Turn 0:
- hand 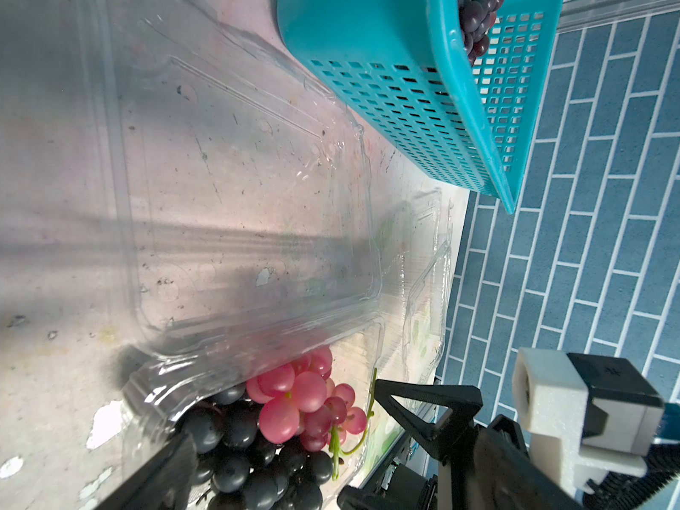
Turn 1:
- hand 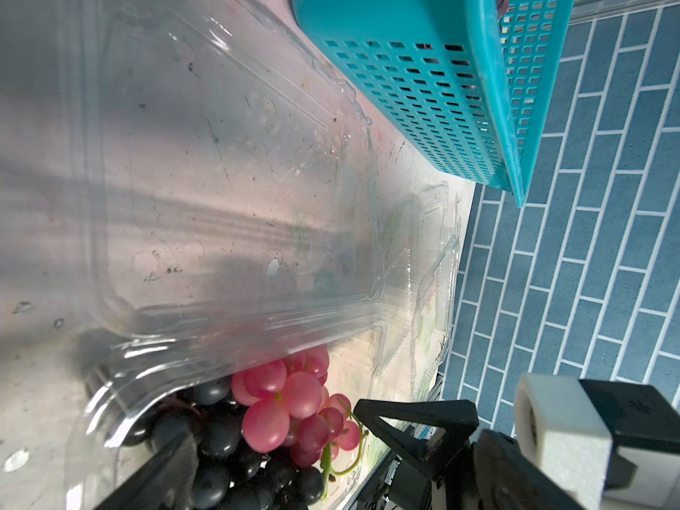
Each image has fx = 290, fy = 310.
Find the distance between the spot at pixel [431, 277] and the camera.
Somewhere near 0.467 metres.
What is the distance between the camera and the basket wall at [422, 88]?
About 0.170 metres.
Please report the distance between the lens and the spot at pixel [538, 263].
About 0.602 metres.
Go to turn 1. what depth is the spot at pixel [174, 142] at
About 0.123 metres from the camera.
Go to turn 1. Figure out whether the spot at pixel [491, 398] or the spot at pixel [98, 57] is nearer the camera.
That would be the spot at pixel [98, 57].
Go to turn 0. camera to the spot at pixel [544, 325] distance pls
0.594 metres.
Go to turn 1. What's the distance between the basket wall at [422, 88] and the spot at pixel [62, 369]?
Straight line: 0.210 metres.
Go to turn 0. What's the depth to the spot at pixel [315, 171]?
Its depth is about 0.210 metres.
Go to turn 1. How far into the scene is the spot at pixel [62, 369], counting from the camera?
The spot at pixel [62, 369] sits about 0.103 metres away.
